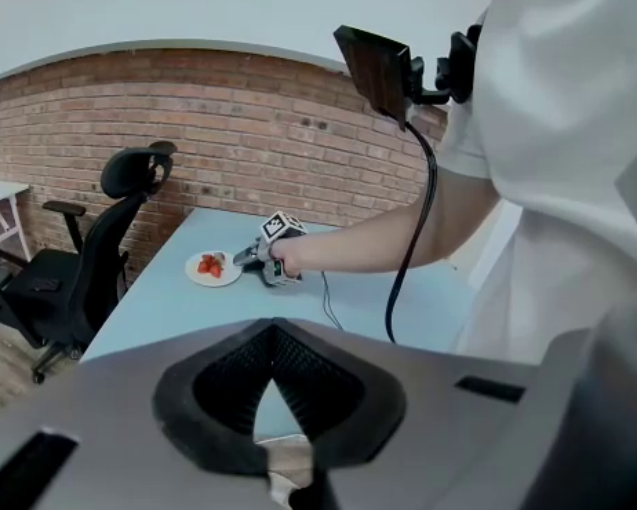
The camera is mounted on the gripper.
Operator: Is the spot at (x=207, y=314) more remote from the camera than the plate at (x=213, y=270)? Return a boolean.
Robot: false
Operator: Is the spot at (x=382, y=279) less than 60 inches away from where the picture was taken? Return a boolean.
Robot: true
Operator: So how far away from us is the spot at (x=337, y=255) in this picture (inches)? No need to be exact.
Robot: 15 inches
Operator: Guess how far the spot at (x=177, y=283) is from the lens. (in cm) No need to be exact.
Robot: 44 centimetres
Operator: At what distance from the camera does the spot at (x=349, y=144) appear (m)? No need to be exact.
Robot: 0.82 metres
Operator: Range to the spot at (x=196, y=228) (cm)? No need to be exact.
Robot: 67 centimetres
